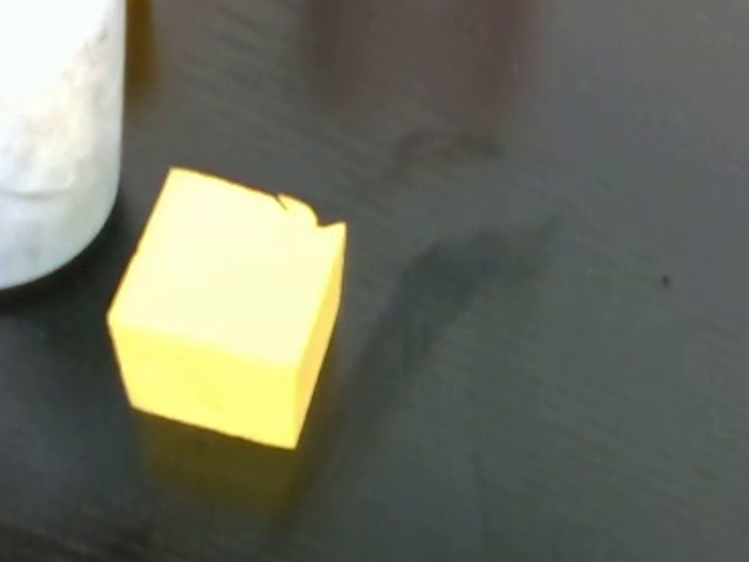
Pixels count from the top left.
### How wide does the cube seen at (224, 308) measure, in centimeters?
~4.4cm

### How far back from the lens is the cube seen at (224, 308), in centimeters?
~23.4cm

